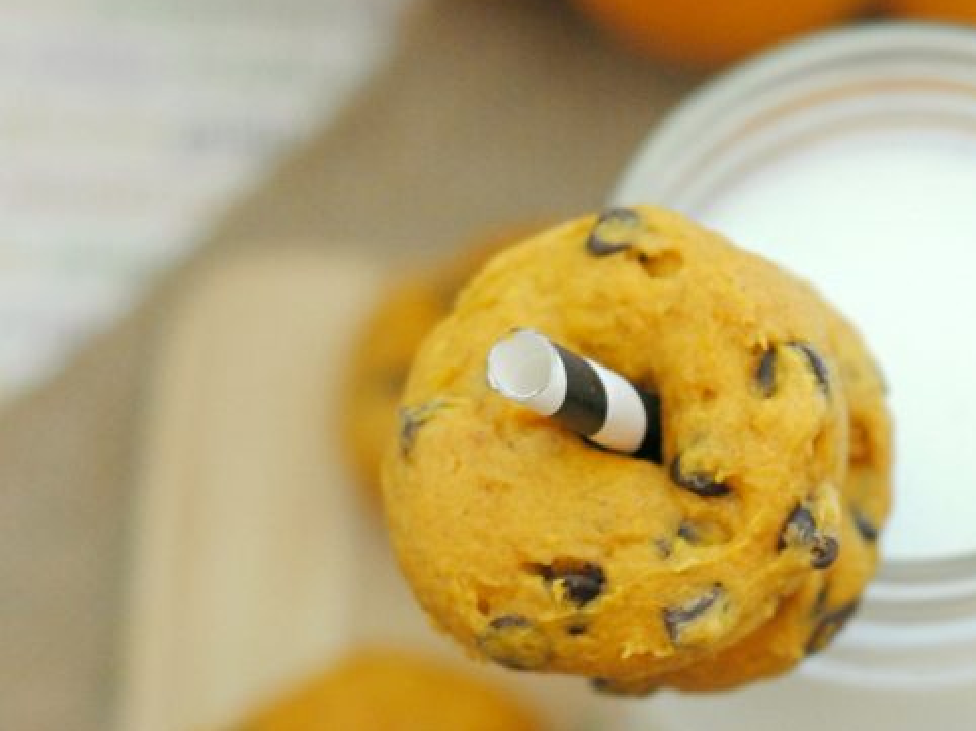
Can you tell how far the mini donut @ (640, 521) is from the camera?

16.3 in

For my lab report, what is the width of the mini donut @ (640, 521)?

1.9 in

